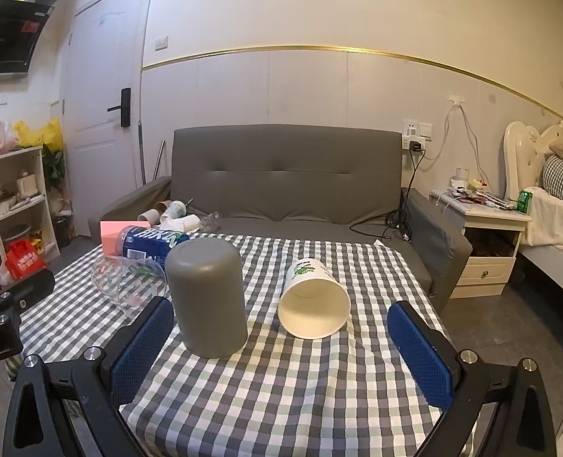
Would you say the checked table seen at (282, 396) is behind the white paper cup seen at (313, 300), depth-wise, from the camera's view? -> No
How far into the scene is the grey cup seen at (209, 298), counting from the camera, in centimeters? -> 19.8 centimeters
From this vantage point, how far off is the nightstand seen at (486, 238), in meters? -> 1.046 meters
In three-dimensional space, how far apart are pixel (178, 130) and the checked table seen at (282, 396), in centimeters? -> 137.5 centimeters
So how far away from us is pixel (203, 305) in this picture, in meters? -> 0.199 meters
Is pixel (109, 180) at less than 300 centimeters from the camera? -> Yes
